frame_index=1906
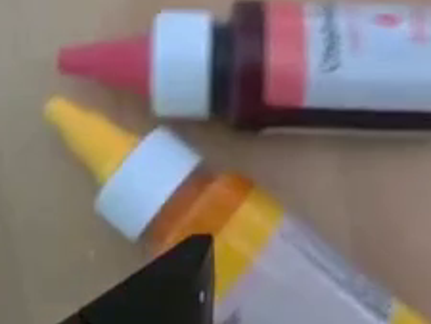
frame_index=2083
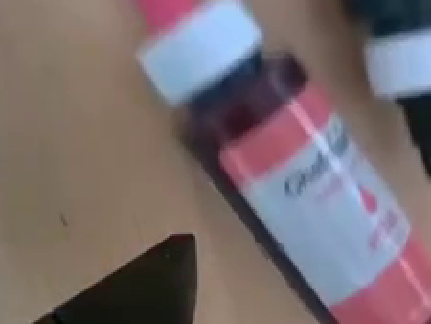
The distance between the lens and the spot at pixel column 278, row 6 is 16.3 cm.
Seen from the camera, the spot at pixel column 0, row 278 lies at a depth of 15.8 cm.
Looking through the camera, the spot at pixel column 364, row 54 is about 16.8 cm away.
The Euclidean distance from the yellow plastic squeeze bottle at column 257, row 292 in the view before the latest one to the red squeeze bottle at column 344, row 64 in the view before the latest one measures 5.9 cm.
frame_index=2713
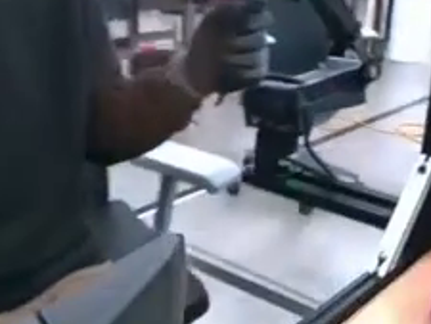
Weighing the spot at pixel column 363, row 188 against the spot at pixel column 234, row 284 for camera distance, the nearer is the spot at pixel column 363, row 188.
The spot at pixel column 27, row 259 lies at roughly 75.3 cm from the camera.
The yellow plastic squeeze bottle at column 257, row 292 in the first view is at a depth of 14.7 cm.
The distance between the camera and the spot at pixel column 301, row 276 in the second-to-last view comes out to 14.6 cm.
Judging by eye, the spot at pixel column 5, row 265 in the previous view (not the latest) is 15.8 cm from the camera.
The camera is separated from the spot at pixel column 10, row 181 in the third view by 71.4 cm.
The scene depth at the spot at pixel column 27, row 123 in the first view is 17.6 cm.
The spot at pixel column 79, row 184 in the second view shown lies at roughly 15.9 cm from the camera.
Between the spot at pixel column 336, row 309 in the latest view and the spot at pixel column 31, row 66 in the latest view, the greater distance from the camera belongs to the spot at pixel column 31, row 66 in the latest view.
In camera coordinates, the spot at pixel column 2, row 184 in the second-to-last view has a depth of 15.6 cm.
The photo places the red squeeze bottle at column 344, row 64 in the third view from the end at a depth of 14.9 cm.
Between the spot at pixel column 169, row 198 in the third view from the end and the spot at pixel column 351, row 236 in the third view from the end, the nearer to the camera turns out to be the spot at pixel column 169, row 198 in the third view from the end.
